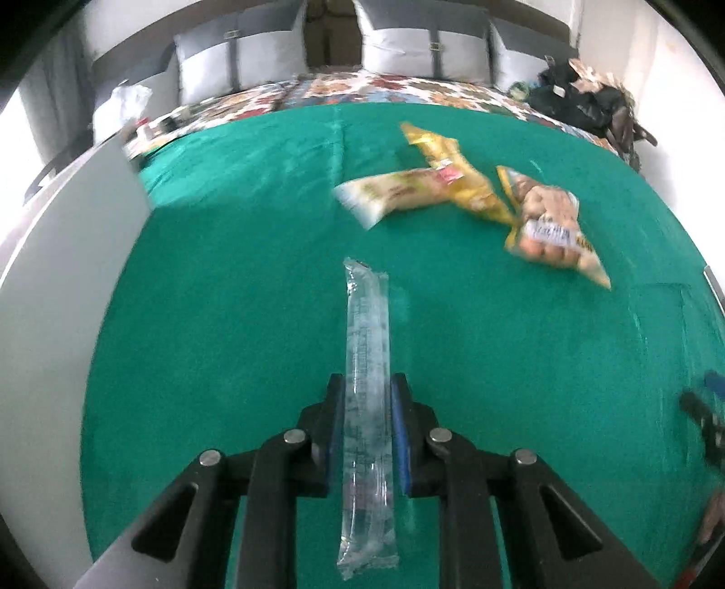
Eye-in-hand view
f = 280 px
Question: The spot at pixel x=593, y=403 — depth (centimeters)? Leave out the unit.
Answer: 11.4

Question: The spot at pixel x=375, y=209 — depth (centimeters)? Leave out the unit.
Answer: 17.4

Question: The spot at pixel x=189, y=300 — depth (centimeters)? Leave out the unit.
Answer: 15.3

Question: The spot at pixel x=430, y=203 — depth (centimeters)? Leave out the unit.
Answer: 18.8

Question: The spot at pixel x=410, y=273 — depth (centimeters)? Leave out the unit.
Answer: 16.4

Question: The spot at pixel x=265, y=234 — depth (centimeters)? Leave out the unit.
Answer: 18.3

